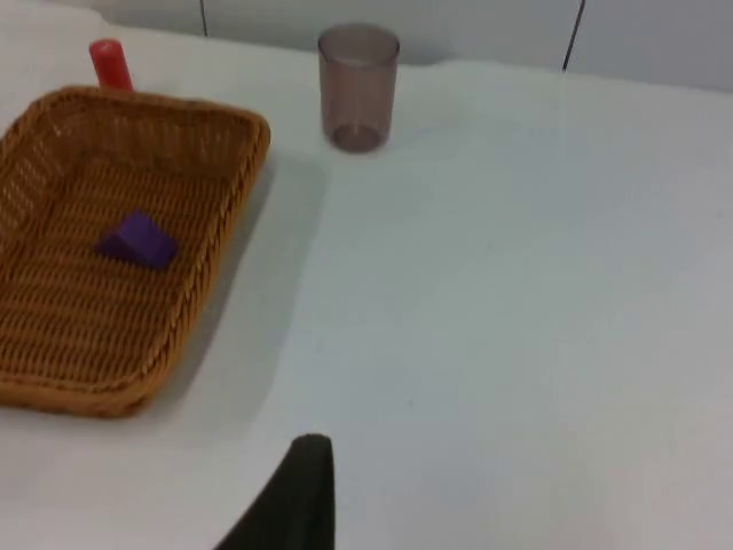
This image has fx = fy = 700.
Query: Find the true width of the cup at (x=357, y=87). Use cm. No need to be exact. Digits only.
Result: 6
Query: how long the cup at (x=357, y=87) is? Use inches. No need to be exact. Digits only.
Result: 4
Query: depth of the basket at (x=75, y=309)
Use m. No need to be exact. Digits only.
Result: 0.50
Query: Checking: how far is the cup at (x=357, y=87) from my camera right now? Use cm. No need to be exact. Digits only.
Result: 58
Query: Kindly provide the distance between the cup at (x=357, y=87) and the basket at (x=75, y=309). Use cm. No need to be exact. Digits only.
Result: 28
